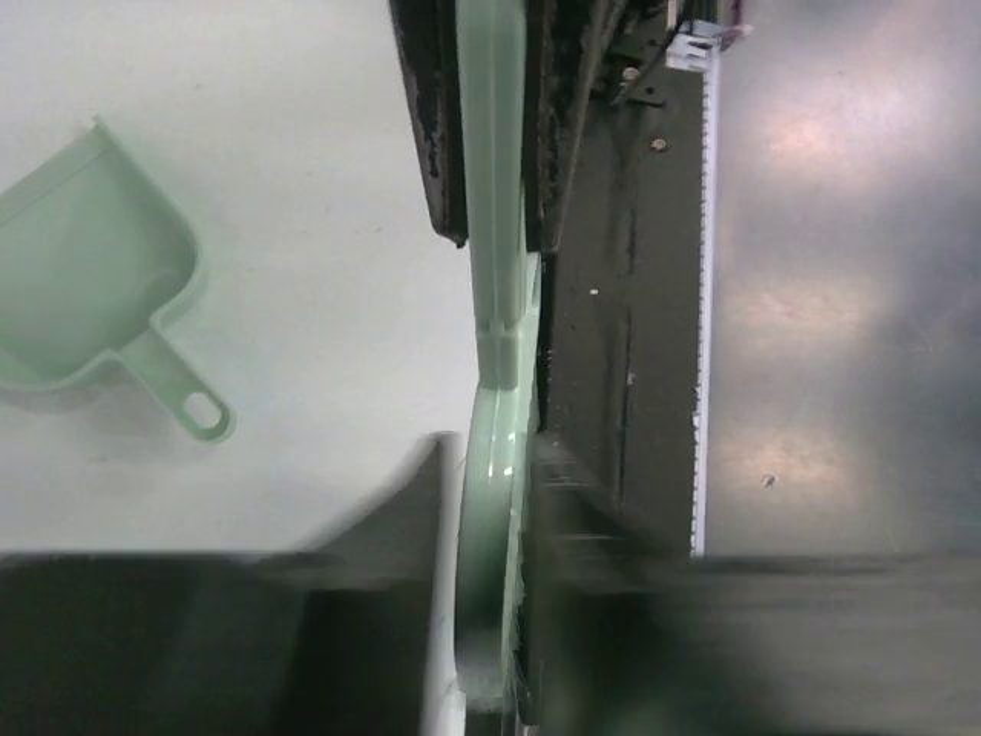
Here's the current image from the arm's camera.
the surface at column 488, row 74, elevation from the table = 333 millimeters
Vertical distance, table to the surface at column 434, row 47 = 331 millimeters
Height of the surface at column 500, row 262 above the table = 310 millimeters
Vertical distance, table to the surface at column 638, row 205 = 0 millimeters
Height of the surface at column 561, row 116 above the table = 326 millimeters
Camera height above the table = 404 millimeters
